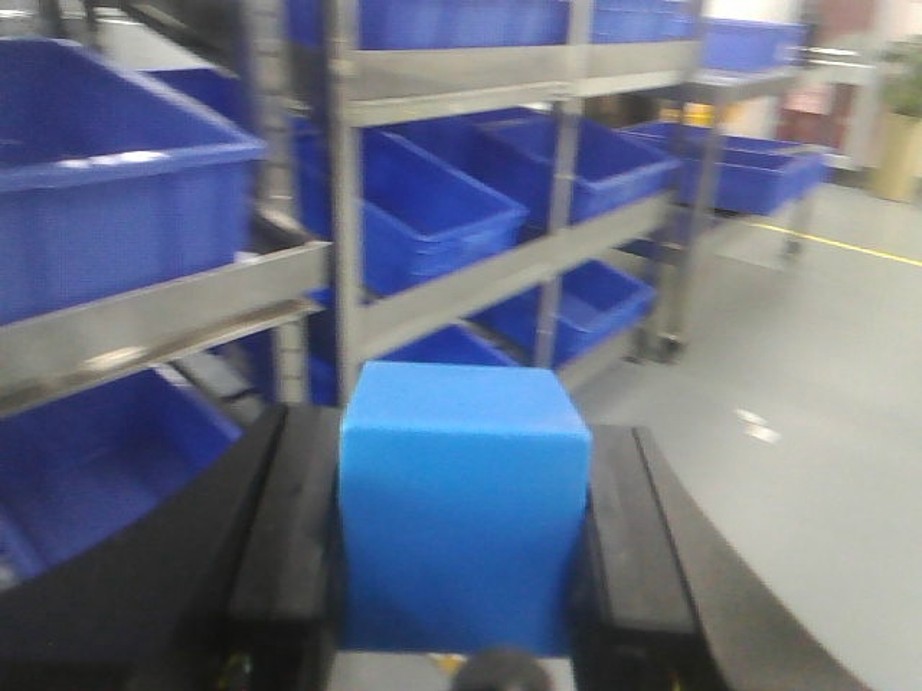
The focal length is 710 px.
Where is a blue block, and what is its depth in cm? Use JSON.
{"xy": [463, 504], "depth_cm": 9.6}
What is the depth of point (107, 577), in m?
0.071
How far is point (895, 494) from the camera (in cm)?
174.7
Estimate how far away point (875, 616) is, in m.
1.397
